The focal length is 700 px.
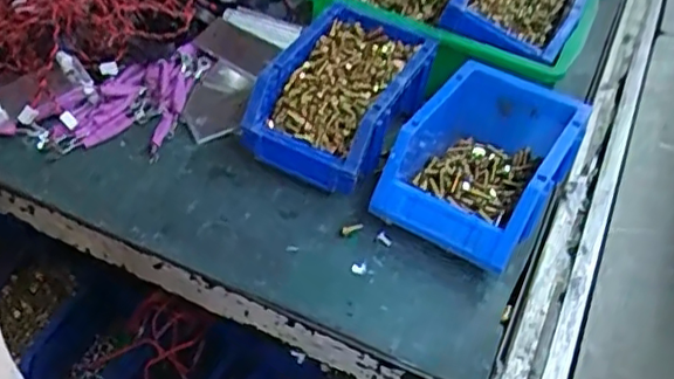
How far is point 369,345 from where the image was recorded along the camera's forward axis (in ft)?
1.51

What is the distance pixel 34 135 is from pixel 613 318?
1.570 feet

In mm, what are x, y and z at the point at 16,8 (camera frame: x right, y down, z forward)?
(-270, -153, 583)

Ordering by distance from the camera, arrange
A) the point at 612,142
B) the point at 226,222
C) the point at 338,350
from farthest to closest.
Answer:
1. the point at 612,142
2. the point at 226,222
3. the point at 338,350

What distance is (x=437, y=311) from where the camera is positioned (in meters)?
0.49

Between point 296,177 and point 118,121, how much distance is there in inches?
6.43

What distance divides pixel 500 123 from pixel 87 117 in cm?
34.6

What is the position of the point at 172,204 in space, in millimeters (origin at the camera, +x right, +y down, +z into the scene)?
(-127, 11, 537)

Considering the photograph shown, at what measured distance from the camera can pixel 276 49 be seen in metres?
0.63

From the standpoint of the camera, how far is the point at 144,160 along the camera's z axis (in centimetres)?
56.4

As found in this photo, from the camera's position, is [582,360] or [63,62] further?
[63,62]

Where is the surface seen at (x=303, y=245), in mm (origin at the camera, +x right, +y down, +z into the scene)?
(-25, 41, 515)

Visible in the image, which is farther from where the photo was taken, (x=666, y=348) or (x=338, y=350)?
(x=666, y=348)

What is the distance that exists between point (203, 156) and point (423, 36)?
0.21m

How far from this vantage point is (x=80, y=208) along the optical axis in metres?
0.51

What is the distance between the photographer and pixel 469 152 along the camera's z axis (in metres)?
0.60

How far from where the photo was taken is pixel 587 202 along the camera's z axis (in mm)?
640

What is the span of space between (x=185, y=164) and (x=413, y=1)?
0.976 feet

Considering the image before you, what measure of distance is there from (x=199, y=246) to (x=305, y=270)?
0.08 meters

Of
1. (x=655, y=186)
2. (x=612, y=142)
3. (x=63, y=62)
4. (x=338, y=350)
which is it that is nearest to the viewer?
(x=338, y=350)

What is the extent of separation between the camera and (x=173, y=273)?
0.49 meters

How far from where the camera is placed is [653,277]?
58.0 cm

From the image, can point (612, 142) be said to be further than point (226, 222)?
Yes
